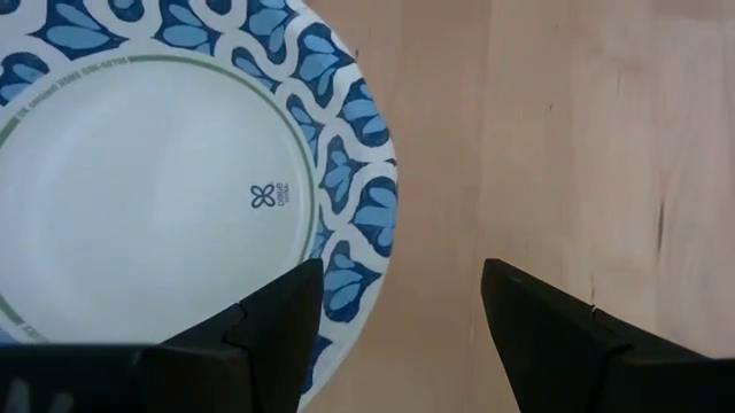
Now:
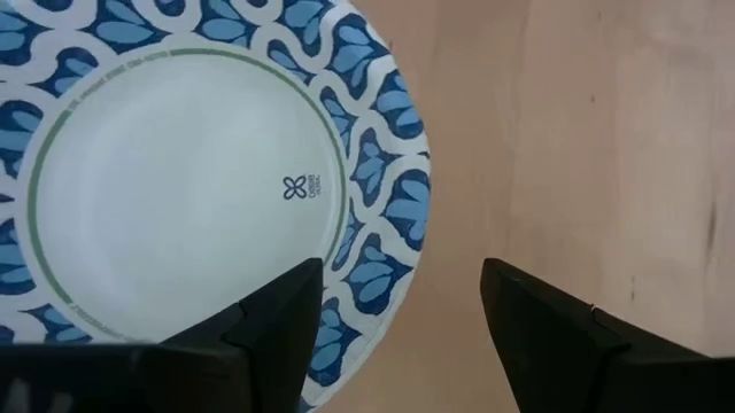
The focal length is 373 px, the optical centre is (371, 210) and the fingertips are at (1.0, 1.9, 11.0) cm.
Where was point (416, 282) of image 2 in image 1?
[385, 289]
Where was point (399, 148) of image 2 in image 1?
[366, 156]
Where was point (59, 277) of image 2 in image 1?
[5, 292]
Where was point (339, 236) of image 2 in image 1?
[308, 245]
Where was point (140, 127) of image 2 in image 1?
[97, 135]
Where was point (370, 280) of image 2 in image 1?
[340, 288]
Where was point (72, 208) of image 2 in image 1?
[21, 218]
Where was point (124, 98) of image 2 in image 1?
[79, 104]
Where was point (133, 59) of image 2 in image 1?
[89, 65]
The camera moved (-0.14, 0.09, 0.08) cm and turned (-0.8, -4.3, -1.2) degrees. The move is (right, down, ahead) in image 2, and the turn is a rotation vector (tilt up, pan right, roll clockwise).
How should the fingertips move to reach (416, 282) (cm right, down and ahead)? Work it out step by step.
Match in image 1: (385, 289)
Lens distortion: small
Without the rotation = (385, 289) rotated by (0.8, 4.3, 1.2) degrees = (411, 285)
Parallax in x = 411 - 416 = -5 px, too small to triangulate
Depth by eye ≈ 17.2 cm
Right of the camera = (x - centre x) · depth / focal length = (416 - 371) · 17.2 / 373 = 2.1 cm
Down from the camera = (y - centre y) · depth / focal length = (282 - 210) · 17.2 / 373 = 3.3 cm
Offset = (right, down, depth) - fingertips = (2.1, 3.3, 17.2) - (1.0, 1.9, 11.0) = (1.1, 1.4, 6.2) cm
Between the fingers? no
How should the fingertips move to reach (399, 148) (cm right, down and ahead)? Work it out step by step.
Match in image 1: (366, 156)
Lens distortion: small
Without the rotation = (366, 156) rotated by (0.8, 4.3, 1.2) degrees = (395, 151)
Parallax in x = 395 - 399 = -4 px, too small to triangulate
Depth by eye ≈ 14.0 cm
Right of the camera = (x - centre x) · depth / focal length = (399 - 371) · 14.0 / 373 = 1.1 cm
Down from the camera = (y - centre y) · depth / focal length = (148 - 210) · 14.0 / 373 = -2.3 cm
Offset = (right, down, depth) - fingertips = (1.1, -2.3, 14.0) - (1.0, 1.9, 11.0) = (0.1, -4.2, 3.0) cm
Between the fingers? no
